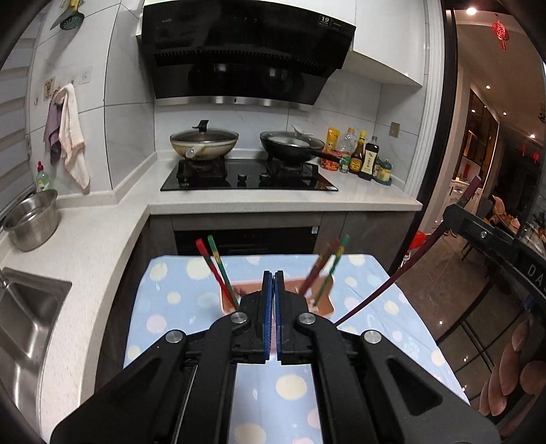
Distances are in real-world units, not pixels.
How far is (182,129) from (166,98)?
22.4 centimetres

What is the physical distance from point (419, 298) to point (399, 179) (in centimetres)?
105.0

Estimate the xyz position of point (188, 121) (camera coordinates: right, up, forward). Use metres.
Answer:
(-0.482, 0.567, 1.028)

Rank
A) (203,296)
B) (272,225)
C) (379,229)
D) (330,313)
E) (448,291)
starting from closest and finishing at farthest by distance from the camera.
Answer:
(330,313) < (203,296) < (272,225) < (379,229) < (448,291)

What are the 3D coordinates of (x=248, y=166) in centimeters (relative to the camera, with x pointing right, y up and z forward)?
(-12.7, 28.8, 106.2)

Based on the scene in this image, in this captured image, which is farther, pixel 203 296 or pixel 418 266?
pixel 418 266

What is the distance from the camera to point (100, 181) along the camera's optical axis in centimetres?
54.5

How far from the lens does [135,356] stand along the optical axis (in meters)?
0.267

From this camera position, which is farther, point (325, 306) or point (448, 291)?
point (448, 291)

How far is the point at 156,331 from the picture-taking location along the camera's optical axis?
32.8cm

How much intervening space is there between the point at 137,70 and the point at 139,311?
0.927 metres

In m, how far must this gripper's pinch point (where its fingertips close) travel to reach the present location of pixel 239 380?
0.289

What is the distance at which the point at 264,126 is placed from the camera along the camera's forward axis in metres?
1.151

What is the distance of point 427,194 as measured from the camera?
3.206 ft

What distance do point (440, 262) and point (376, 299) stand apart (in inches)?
85.01

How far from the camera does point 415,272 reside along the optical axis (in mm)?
1664

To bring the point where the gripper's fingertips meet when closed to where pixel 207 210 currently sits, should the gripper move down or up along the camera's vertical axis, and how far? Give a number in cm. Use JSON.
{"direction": "up", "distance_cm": 7.4}

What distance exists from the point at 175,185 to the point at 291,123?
78.9 centimetres

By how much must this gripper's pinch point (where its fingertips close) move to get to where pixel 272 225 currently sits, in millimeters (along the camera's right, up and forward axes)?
(-3, 21, 682)

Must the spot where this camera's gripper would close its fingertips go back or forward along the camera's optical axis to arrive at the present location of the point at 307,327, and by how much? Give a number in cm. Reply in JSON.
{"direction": "back", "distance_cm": 5.9}

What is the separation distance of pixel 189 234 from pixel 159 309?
1.358ft

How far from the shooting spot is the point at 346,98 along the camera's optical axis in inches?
45.15

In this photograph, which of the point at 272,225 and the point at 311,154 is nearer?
the point at 272,225

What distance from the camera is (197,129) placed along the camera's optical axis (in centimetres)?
84.3

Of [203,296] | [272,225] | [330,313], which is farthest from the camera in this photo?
[272,225]

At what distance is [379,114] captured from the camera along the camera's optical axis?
3.973 feet

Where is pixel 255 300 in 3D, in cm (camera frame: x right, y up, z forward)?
(-0.8, -3.7, 9.5)
